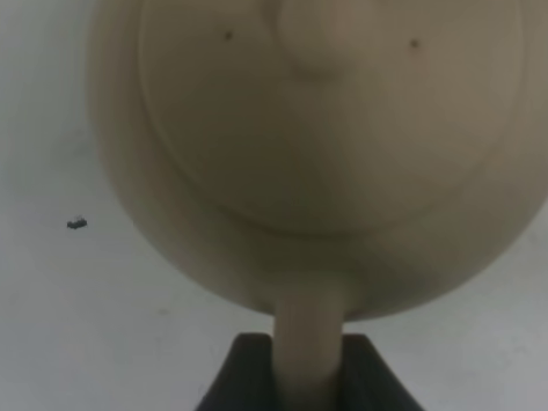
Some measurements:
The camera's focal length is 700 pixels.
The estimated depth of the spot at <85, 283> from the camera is 7.1 inches.
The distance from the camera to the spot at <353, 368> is 4.1 inches.
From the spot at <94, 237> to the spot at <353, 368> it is 3.7 inches.
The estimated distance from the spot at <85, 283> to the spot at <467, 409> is 4.1 inches.
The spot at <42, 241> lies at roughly 7.0 inches from the camera.
